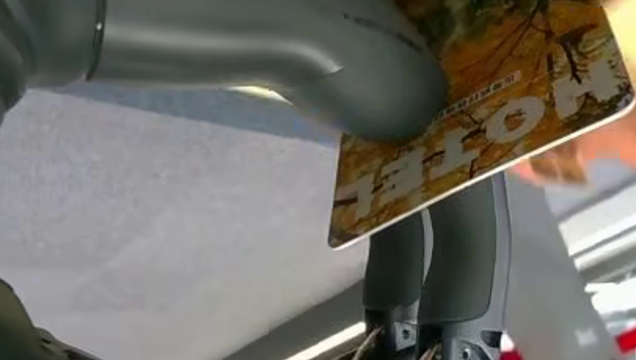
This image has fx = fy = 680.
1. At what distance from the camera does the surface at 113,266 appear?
9.0 feet.
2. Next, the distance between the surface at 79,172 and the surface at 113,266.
2.6 feet.
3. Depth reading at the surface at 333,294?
12.5 feet.
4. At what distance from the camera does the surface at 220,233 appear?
8.7 feet.
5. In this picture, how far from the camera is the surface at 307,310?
13.0 feet.
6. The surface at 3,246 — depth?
7.8 feet.
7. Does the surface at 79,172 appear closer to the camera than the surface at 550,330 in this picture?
No.
